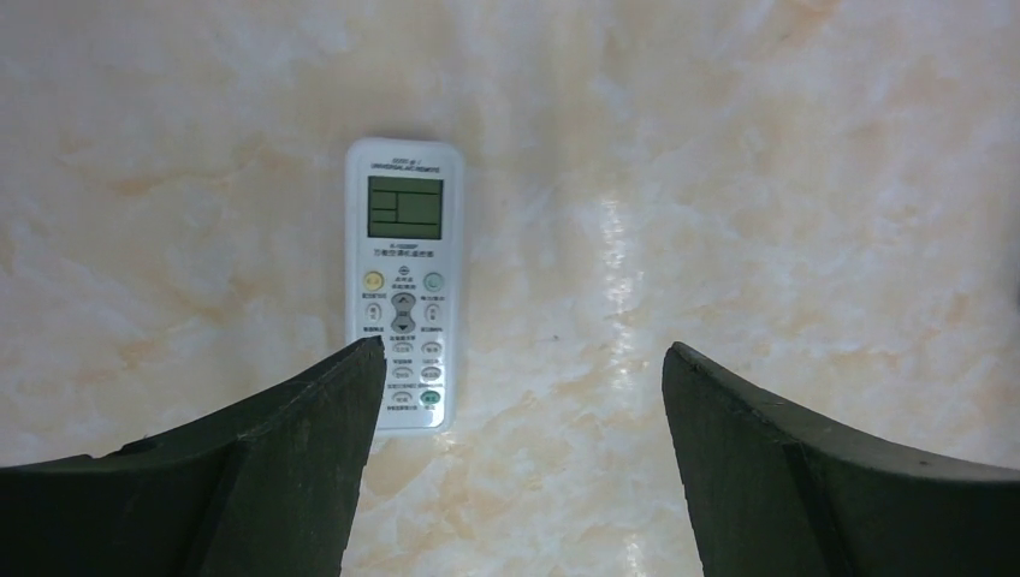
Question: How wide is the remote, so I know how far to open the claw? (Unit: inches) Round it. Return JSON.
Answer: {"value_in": 2}

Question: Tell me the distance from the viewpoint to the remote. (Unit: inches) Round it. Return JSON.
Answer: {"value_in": 8}

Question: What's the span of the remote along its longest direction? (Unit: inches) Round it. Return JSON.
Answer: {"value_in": 5}

